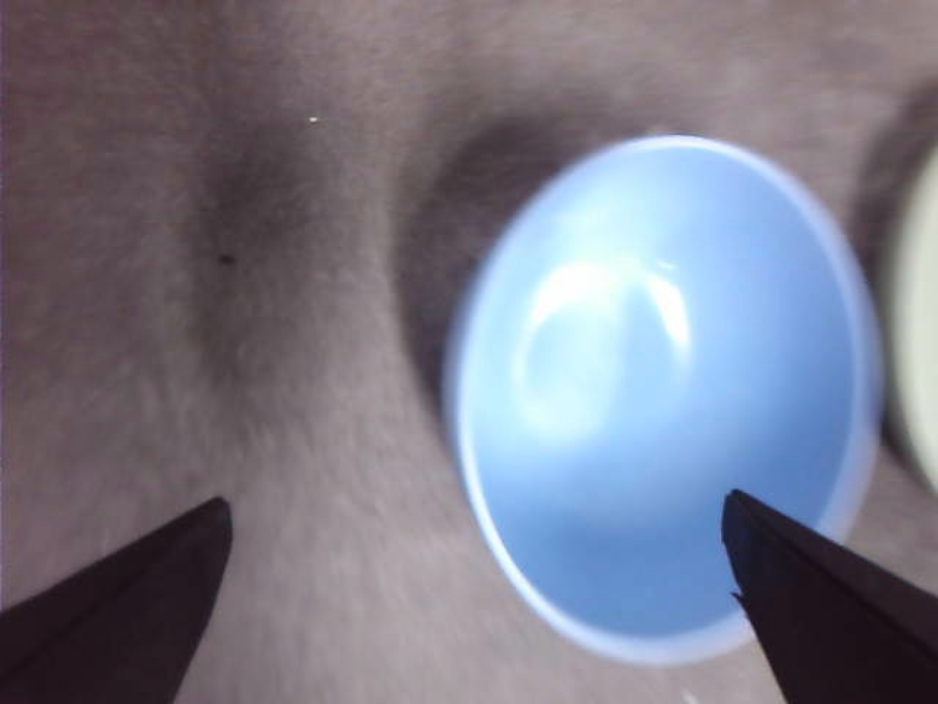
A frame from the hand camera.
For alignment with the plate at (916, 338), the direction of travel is right.
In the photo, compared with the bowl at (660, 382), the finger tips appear lower.
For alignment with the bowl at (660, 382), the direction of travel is right.
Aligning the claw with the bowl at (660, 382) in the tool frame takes 6.3 centimetres to the right and 2.2 centimetres down.
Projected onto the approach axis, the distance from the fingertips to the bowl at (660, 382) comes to 11.4 centimetres.
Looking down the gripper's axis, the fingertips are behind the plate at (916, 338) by 15.4 centimetres.
